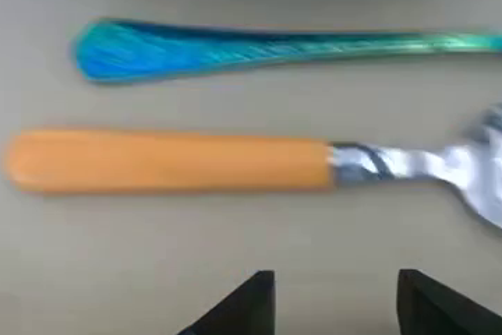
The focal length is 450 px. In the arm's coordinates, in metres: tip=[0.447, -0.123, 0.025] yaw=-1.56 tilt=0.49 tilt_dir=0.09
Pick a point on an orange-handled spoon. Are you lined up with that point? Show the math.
Orange-handled spoon: pixel (179, 161)
Where the gripper would land: (330, 283)
Error right in the image ≈ -0.044 m
Error up in the image ≈ 0.034 m
Image right, in the arm's axes = (cos(yaw), sin(yaw)) = (cos(-1.56), sin(-1.56)) = (0.011, -1.000)
Image up, in the arm's axes = (-sin(yaw), cos(yaw)) = (1.000, 0.011)
Move = error right × image right + error up × image up = -0.044 × (0.011, -1.000) + 0.034 × (1.000, 0.011) = (0.034, 0.044) m
New position = tip + move = (0.447, -0.123) + (0.034, 0.044) = (0.481, -0.079) m
Distance to move = √(0.034² + 0.044²) = 0.056 m
Lined up (within 0.02 m)? 0.056 ≥ 0.02, so no
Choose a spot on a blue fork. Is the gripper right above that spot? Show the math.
Blue fork: pixel (317, 46)
Where the gripper would land: (330, 283)
Error right in the image ≈ -0.003 m
Error up in the image ≈ 0.070 m
Image right, in the arm's axes = (cos(yaw), sin(yaw)) = (cos(-1.56), sin(-1.56)) = (0.011, -1.000)
Image up, in the arm's axes = (-sin(yaw), cos(yaw)) = (1.000, 0.011)
Move = error right × image right + error up × image up = -0.003 × (0.011, -1.000) + 0.070 × (1.000, 0.011) = (0.070, 0.004) m
New position = tip + move = (0.447, -0.123) + (0.070, 0.004) = (0.517, -0.119) m
Distance to move = √(0.070² + 0.004²) = 0.070 m
Lined up (within 0.02 m)? 0.070 ≥ 0.02, so no
